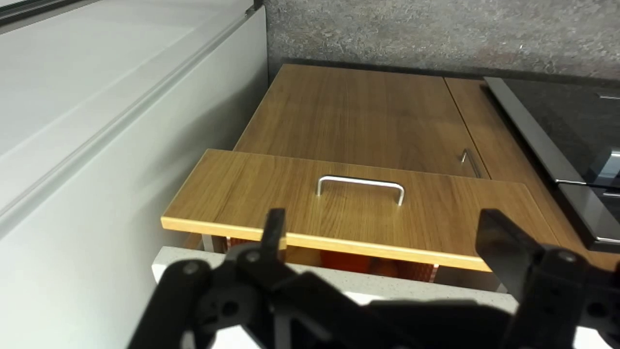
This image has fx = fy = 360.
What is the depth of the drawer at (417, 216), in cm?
42.0
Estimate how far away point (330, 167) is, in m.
0.474
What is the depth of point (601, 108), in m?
0.810
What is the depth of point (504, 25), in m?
0.991
